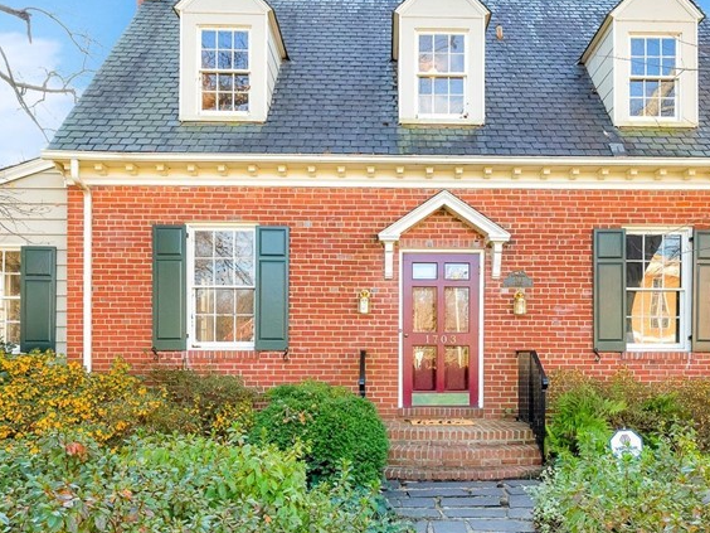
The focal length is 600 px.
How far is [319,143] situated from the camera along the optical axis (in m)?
8.78

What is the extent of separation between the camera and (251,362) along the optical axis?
8576mm

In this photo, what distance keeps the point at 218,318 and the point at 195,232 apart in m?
1.26

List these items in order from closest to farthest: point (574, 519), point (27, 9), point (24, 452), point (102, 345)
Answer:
point (24, 452) → point (574, 519) → point (27, 9) → point (102, 345)

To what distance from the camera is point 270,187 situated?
8806 mm

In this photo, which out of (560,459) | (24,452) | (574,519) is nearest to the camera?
(24,452)

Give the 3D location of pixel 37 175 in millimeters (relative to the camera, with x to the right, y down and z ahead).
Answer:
(-4512, -1226, 9210)

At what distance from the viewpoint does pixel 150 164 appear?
8.81 meters

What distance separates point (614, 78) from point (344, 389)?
6158 mm

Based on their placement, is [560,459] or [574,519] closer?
[574,519]

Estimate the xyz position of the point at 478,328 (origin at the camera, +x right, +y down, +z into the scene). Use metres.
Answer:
(1.83, 0.92, 8.53)

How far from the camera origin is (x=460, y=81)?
9.40 metres

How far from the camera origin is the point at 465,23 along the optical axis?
929cm

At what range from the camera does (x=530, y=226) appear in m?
8.59

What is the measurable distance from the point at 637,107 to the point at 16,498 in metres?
9.40

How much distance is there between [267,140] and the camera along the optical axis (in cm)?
884

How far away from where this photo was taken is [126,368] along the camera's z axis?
8047 millimetres

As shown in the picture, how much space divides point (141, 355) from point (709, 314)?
8.13m

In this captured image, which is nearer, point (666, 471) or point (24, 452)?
point (24, 452)

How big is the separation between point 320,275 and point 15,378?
3932mm

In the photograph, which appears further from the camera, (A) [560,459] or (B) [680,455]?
(A) [560,459]

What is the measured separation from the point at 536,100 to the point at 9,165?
7.80 m

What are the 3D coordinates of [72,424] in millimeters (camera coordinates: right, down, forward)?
(-2786, 1595, 6033)
